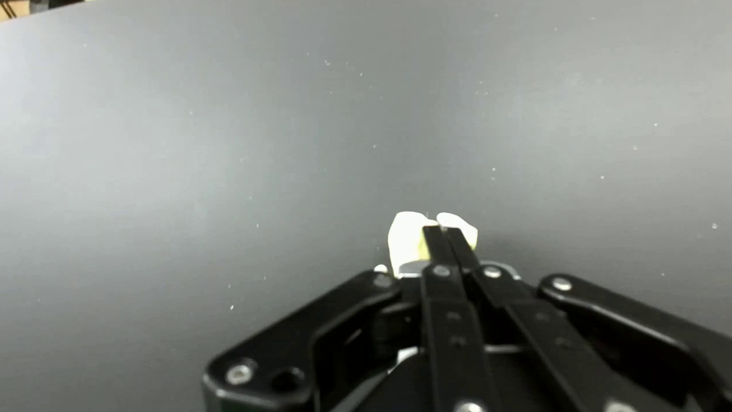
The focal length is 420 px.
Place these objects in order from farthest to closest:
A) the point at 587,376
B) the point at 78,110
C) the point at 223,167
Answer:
the point at 78,110 → the point at 223,167 → the point at 587,376

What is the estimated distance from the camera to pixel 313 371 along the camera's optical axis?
89mm

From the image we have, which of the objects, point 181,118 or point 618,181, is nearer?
point 618,181

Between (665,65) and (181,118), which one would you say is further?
(181,118)

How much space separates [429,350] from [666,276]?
0.636 feet

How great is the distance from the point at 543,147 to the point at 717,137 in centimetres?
8.4

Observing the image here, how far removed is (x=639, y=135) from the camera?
0.22 m

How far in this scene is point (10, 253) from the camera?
301mm

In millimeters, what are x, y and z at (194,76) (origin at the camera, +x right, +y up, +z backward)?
(-112, 85, -278)

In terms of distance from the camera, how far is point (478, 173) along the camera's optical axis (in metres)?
0.24

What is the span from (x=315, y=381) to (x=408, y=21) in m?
0.22

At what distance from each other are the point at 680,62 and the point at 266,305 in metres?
0.26

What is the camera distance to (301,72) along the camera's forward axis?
26.3 cm

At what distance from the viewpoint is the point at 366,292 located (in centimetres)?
11.4

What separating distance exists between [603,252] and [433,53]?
144mm

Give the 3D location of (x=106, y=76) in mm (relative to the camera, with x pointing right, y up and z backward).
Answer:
(-178, 89, -292)

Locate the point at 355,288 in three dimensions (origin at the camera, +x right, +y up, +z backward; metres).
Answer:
(-0.003, -0.023, -0.117)

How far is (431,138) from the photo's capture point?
245 millimetres

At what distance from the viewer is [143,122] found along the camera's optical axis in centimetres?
28.4

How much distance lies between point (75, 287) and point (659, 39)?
0.38 metres

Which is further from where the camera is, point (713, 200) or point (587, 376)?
point (713, 200)

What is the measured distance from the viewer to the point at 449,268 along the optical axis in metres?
0.13

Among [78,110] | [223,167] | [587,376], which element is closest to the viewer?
[587,376]
